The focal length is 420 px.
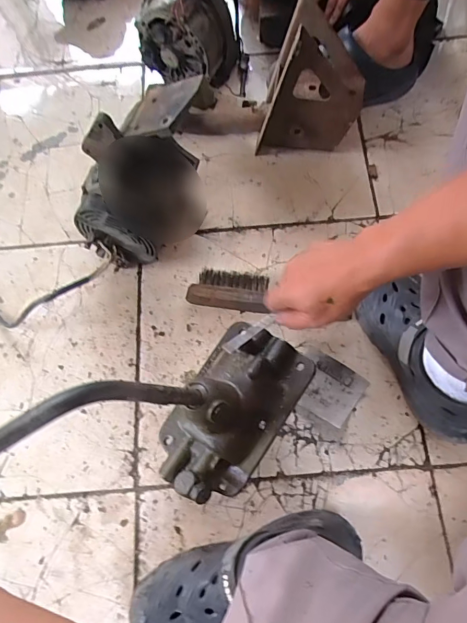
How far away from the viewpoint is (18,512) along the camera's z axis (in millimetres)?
560

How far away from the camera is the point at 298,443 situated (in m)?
0.568

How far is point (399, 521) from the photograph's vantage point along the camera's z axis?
521 millimetres

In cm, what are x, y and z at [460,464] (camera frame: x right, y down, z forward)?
(31.1, 21.1, 54.2)

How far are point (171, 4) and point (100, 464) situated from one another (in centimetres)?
73.1

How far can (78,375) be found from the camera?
628 mm

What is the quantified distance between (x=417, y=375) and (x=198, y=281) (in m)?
0.353

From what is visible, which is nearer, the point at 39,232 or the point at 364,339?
the point at 364,339

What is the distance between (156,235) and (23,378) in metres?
0.296

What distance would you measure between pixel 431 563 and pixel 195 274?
523mm

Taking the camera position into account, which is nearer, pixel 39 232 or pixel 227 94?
pixel 39 232

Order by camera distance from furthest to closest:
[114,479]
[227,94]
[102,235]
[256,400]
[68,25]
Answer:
1. [68,25]
2. [227,94]
3. [102,235]
4. [114,479]
5. [256,400]

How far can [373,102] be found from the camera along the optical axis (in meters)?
0.780

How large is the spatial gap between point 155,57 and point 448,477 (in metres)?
0.838

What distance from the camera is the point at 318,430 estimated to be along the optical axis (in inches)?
22.56

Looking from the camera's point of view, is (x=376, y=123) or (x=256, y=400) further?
(x=376, y=123)

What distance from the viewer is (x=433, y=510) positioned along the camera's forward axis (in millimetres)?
522

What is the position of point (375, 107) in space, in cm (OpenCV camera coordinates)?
(26.4, -37.2, 78.4)

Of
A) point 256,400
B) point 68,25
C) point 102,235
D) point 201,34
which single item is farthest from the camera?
point 68,25

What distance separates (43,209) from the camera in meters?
0.756

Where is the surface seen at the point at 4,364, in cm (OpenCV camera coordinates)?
(-34.8, 8.4, 64.7)

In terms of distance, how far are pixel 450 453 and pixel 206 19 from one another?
2.569 feet

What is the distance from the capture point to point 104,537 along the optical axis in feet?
1.769
